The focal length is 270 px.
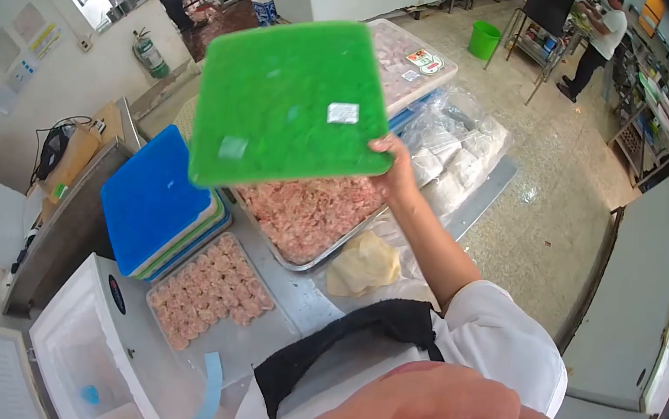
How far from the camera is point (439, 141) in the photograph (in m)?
0.599

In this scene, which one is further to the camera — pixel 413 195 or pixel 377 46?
pixel 377 46

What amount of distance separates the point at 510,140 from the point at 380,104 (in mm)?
500

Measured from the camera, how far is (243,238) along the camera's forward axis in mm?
589

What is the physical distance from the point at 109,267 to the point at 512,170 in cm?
215.8

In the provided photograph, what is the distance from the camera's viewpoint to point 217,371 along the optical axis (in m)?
0.479

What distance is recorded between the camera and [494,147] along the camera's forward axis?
578 millimetres

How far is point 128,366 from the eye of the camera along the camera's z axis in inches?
15.96

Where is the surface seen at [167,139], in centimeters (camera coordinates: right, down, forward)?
(-40.6, -17.5, 54.7)

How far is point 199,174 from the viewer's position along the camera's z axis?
35.6 centimetres

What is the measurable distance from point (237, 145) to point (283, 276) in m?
0.325

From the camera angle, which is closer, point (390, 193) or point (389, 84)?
point (390, 193)

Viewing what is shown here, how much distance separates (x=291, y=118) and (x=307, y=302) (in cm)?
37.6

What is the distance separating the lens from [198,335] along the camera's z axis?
1.702 ft

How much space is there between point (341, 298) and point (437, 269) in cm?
23.5

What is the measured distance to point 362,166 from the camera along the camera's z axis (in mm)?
357

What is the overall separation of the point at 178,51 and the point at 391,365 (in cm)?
266.2

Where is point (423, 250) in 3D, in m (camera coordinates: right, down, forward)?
(0.134, 0.061, 0.382)

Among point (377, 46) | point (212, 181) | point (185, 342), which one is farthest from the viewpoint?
point (377, 46)

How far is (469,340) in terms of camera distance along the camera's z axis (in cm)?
20.4

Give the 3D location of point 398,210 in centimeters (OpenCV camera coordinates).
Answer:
(9.5, 0.2, 39.1)

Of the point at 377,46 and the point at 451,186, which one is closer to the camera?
the point at 451,186

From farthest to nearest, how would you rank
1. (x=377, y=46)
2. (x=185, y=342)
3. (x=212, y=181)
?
1. (x=377, y=46)
2. (x=185, y=342)
3. (x=212, y=181)
